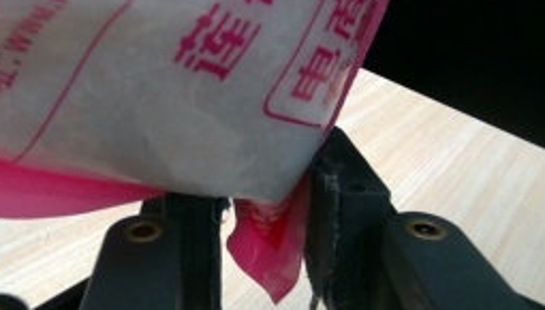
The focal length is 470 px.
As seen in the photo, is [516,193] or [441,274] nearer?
[441,274]

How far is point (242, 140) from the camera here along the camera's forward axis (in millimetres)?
68

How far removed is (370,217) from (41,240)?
13.4 cm

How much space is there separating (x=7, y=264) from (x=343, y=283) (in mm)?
127

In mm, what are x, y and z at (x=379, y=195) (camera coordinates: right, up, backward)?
(17, -6, -77)

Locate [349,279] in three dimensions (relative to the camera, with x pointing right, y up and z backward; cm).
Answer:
(1.3, -2.1, -8.1)

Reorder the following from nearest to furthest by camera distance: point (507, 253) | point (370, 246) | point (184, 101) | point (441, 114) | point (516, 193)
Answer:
point (184, 101) < point (370, 246) < point (507, 253) < point (516, 193) < point (441, 114)

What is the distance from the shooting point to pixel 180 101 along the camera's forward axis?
0.059 m

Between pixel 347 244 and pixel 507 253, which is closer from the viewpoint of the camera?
pixel 347 244

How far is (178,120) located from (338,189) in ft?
0.097

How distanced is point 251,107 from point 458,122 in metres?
0.255

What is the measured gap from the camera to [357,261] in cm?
8.1

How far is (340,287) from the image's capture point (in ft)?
0.268

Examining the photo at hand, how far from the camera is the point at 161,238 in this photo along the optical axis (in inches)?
2.70

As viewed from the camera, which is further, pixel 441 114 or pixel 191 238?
pixel 441 114

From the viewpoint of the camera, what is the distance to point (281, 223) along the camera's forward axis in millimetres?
92

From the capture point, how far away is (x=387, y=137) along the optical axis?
0.874 feet

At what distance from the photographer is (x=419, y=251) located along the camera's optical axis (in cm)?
6.9

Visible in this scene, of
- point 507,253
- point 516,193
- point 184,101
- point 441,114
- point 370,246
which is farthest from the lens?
point 441,114

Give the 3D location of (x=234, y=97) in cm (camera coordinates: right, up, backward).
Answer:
(-0.5, 0.8, -6.3)

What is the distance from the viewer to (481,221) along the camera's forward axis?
0.225m

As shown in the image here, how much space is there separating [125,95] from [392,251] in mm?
45
